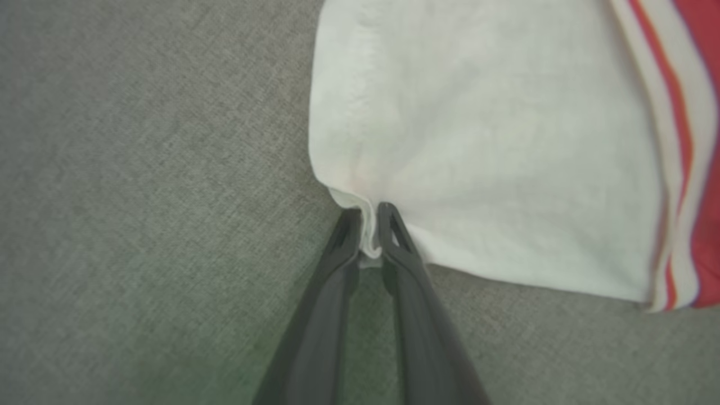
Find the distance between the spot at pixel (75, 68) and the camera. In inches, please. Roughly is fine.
Roughly 3in.
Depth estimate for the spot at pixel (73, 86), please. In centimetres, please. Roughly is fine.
Roughly 9cm.
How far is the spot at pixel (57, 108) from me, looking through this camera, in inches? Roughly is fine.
Roughly 3in.
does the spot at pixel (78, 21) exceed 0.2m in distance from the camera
No.
